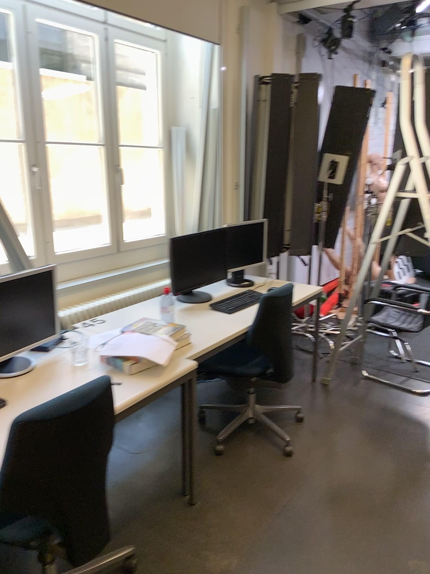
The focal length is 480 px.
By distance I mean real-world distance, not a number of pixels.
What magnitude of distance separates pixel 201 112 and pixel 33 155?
4.49 ft

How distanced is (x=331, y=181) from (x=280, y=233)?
0.73 m

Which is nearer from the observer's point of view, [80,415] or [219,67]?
[80,415]

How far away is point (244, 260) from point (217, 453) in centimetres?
140

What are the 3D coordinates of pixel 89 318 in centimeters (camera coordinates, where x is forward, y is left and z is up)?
(298, 78, -24)

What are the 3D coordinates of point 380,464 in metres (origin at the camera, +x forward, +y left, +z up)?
(2.60, -0.91, -1.00)

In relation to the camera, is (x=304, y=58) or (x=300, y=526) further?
(x=304, y=58)

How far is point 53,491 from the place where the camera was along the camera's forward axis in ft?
4.56

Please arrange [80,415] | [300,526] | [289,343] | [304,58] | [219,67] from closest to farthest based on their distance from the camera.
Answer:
[80,415] → [300,526] → [289,343] → [219,67] → [304,58]

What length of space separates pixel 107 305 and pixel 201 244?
786 millimetres

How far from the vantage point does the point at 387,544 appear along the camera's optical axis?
206cm

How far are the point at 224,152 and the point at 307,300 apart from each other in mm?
1300

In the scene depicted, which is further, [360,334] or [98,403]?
[360,334]

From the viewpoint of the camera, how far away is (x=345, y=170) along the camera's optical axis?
4016mm

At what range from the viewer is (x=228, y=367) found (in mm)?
2799

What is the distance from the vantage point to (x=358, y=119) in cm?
391

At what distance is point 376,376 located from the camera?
12.0 ft

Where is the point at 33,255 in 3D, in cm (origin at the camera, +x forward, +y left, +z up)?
(299, 113, 16)

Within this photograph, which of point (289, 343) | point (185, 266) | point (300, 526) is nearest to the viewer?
point (300, 526)

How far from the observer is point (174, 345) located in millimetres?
2279

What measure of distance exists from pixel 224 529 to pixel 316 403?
133cm

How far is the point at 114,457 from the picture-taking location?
2.55m

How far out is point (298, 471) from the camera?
100 inches
